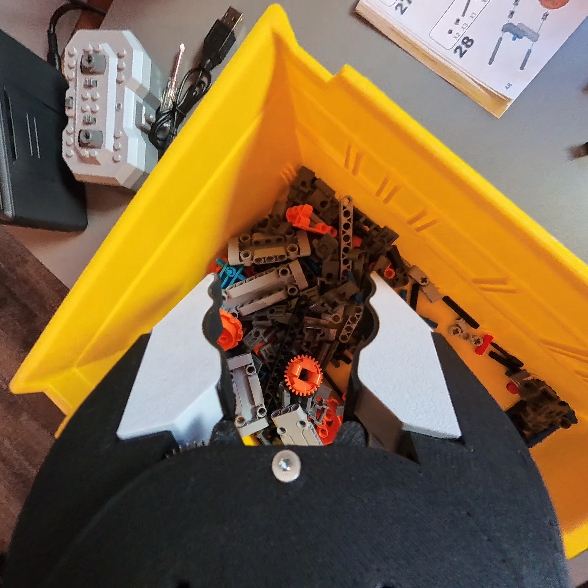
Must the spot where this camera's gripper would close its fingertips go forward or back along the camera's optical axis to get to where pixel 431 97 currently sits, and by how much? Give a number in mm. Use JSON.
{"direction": "forward", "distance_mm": 19}

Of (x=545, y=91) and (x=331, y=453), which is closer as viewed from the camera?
(x=331, y=453)

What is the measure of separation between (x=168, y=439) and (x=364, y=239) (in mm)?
162

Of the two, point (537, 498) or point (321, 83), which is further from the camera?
point (321, 83)

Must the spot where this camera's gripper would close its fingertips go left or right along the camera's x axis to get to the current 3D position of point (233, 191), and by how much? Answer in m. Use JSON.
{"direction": "left", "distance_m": 0.035}

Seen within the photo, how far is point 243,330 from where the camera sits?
0.20 m

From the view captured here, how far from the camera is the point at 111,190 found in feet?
0.72

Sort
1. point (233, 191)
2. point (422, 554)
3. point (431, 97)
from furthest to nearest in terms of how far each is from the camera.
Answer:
point (431, 97), point (233, 191), point (422, 554)

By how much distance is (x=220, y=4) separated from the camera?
18.8cm

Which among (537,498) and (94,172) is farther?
(94,172)

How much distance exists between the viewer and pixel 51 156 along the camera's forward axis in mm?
196

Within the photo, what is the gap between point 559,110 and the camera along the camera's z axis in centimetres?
16.0

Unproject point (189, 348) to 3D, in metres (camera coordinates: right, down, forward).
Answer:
(-0.035, 0.018, 0.083)

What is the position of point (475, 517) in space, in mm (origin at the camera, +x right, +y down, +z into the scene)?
(33, 40, 45)

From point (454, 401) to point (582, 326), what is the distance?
0.08 m

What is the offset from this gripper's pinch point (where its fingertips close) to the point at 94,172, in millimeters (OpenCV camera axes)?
(-147, -76, 30)

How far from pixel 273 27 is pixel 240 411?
206mm

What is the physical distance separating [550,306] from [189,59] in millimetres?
286

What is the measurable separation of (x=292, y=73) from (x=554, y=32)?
7.26 inches

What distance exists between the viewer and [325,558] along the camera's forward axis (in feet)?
0.13

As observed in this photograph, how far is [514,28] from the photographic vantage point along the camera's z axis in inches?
6.22

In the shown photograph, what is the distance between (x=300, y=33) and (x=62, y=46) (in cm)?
20.8

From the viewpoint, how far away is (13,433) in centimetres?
123.1

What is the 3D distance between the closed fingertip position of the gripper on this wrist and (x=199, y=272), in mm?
76

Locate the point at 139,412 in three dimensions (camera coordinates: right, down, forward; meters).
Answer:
(-0.040, 0.031, 0.064)

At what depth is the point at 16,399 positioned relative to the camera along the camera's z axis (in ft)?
3.95

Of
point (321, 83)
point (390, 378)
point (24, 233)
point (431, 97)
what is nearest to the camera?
point (390, 378)
